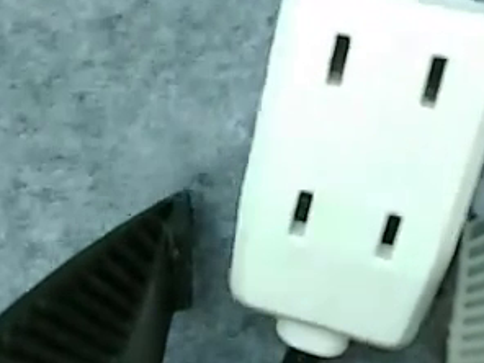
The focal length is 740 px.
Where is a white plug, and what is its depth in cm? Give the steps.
Position in the image: (389, 74)
Opposite edges: (252, 147), (473, 194)
Apparent size = √((473 − 252)² + (194 − 147)²) = 226 px
Physical size ≈ 3.1 cm
Depth = focal length × physical size / apparent size = 740 × 3.1 / 226 = 10.2 cm
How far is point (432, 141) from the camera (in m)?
0.099
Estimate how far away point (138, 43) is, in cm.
11.4
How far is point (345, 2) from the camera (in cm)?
9.7
